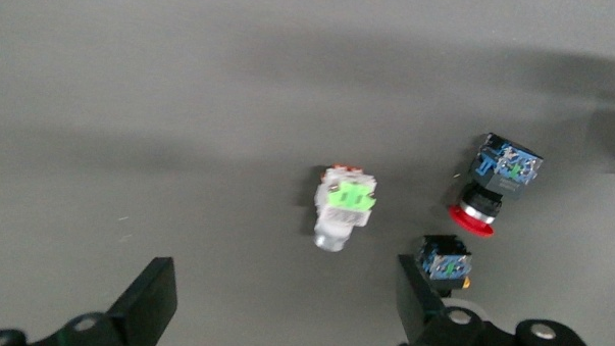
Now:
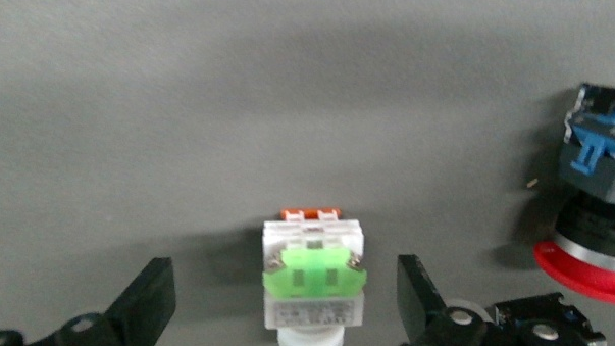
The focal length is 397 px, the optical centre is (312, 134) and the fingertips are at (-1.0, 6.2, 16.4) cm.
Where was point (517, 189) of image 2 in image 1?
[448, 177]
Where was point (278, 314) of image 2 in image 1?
[328, 214]
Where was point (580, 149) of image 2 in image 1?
[481, 163]
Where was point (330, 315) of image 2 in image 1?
[352, 218]
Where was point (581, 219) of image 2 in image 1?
[474, 196]
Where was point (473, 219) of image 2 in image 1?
[424, 188]
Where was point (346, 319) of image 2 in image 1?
[358, 222]
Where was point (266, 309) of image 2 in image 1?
[323, 210]
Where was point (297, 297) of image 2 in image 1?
[340, 206]
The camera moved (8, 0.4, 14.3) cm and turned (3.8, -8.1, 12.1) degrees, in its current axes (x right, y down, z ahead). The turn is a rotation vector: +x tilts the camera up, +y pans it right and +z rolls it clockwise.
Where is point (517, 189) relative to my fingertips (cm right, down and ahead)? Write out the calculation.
In image 1: (448, 177)
Lens distortion: small
Corrected for the turn = (448, 177) rotated by (-3.8, 8.1, -12.1) degrees = (525, 169)
Shift in y = 169 - 189 = -20 px
Pixels from centre = 169 - 134 = 35 px
Depth = (focal length * move down - pixels from centre * move ahead) / shift = (397 * 0.4 - 35 * 14.3) / (-20) = (158.8 - 500.5) / (-20) = -341.7 / (-20) = 17.1 cm
Right of the camera = (x - centre x) * depth / focal length = (517 - 312) * 17.1 / 397 = 8.8 cm
Down from the camera = (y - centre y) * depth / focal length = (189 - 134) * 17.1 / 397 = 2.4 cm
Offset = (right, down, depth) - fingertips = (8.8, 2.4, 17.1) - (-1.0, 6.2, 16.4) = (9.8, -3.8, 0.7) cm
Is that point where the fingertips would close? no
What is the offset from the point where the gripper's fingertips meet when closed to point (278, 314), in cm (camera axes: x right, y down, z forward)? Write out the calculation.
In image 1: (328, 214)
Lens distortion: small
Corrected for the turn = (328, 214) rotated by (-3.8, 8.1, -12.1) degrees = (405, 232)
Shift in x = 405 - 278 = 127 px
Pixels from centre = 405 - 312 = 93 px
Depth = (focal length * move right - pixels from centre * move ahead) / shift = (397 * 8 - 93 * 14.3) / 127 = (3176 - 1329.9) / 127 = 1846.1 / 127 = 14.5 cm
Right of the camera = (x - centre x) * depth / focal length = (278 - 312) * 14.5 / 397 = -1.2 cm
Down from the camera = (y - centre y) * depth / focal length = (314 - 134) * 14.5 / 397 = 6.6 cm
Offset = (right, down, depth) - fingertips = (-1.2, 6.6, 14.5) - (-1.0, 6.2, 16.4) = (-0.2, 0.4, -1.9) cm
Is that point where the fingertips would close? yes
